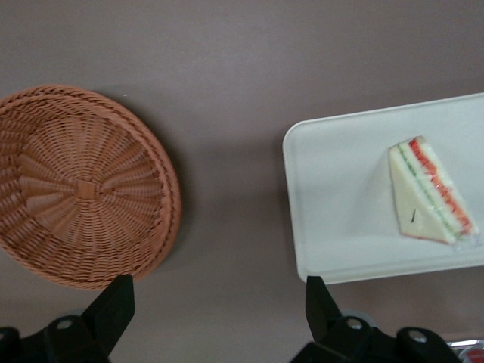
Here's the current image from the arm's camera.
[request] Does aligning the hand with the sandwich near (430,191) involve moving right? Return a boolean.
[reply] true
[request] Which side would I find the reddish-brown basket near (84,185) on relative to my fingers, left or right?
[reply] Should be left.
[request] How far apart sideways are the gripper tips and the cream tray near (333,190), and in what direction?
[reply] Estimate: 14.7 centimetres to the right.
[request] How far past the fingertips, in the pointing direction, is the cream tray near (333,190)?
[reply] The cream tray near (333,190): 27.7 centimetres.
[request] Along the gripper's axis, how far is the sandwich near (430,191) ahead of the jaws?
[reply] 20.7 centimetres forward.
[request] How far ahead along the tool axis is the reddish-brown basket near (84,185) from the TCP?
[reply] It's 27.7 centimetres.
